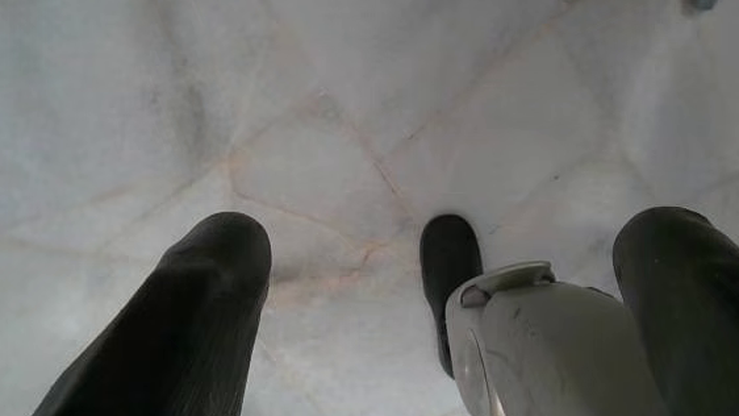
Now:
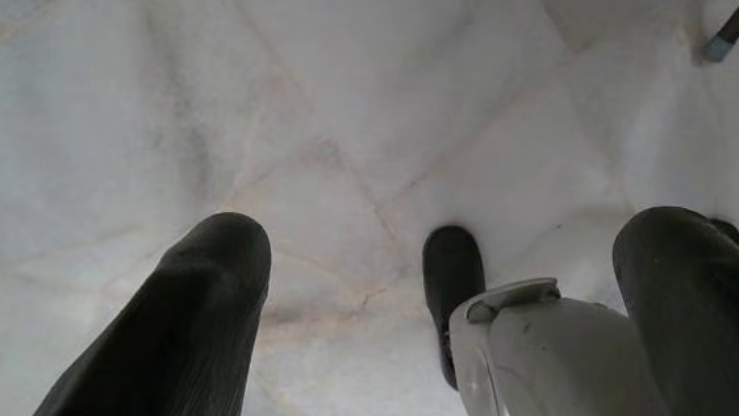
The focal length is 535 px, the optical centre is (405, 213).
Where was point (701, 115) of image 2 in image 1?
[694, 64]
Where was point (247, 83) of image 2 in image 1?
[244, 40]
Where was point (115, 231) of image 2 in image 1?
[110, 191]
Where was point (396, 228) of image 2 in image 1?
[395, 181]
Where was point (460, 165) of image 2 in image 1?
[458, 117]
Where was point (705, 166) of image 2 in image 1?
[699, 114]
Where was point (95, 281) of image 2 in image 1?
[90, 243]
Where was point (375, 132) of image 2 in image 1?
[372, 86]
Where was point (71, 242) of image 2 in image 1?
[66, 204]
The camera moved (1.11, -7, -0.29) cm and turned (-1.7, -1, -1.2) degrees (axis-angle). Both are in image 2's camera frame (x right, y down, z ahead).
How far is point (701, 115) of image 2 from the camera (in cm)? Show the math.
In image 1: (694, 64)
Lens distortion: small
Without the rotation = (694, 64) rotated by (1.7, 1, 1.2) degrees = (712, 52)
Shift in y = 52 - 115 = -63 px
Pixels from centre = 52 - 213 = -161 px
Depth = (focal length * move down - pixels from centre * move ahead) / shift = (535 * (-7) - (-161) * (-0.29)) / (-63) = (-3745 - 46.69) / (-63) = -3791.69 / (-63) = 60.2 cm
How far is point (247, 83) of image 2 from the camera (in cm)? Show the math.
In image 1: (244, 40)
Lens distortion: small
Without the rotation = (244, 40) rotated by (1.7, 1, 1.2) degrees = (256, 20)
Shift in y = 20 - 83 = -63 px
Pixels from centre = 20 - 213 = -193 px
Depth = (focal length * move down - pixels from centre * move ahead) / shift = (535 * (-7) - (-193) * (-0.29)) / (-63) = (-3745 - 55.97) / (-63) = -3800.97 / (-63) = 60.3 cm
